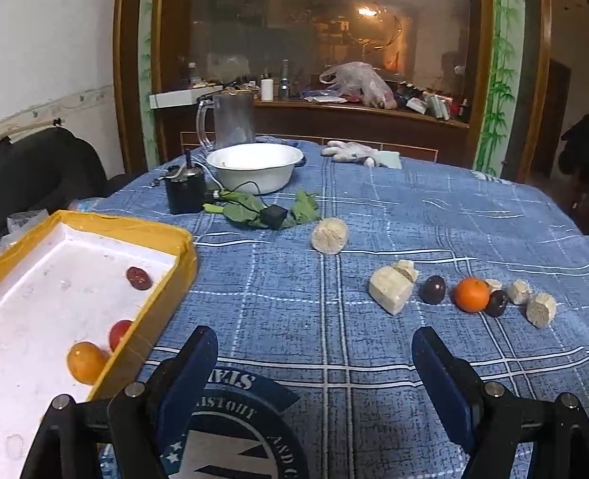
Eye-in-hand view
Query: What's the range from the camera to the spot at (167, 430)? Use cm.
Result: approx. 6.3 cm
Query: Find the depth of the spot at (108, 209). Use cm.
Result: approx. 39.1 cm
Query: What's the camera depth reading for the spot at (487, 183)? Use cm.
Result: approx. 49.6 cm
